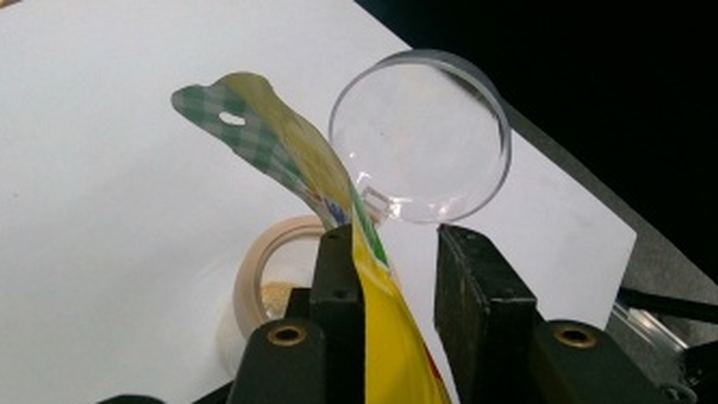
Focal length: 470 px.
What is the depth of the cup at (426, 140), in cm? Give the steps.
Actual size ≈ 7.5 cm
Edge pixels: (382, 61), (467, 213)
Size in the image = √((467 − 382)² + (213 − 61)²) = 174 px
Distance = focal length × actual size / size in the image = 470 × 7.5 / 174 = 20.3 cm
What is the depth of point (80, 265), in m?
0.272
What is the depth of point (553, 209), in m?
0.432
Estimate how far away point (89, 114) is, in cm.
31.3
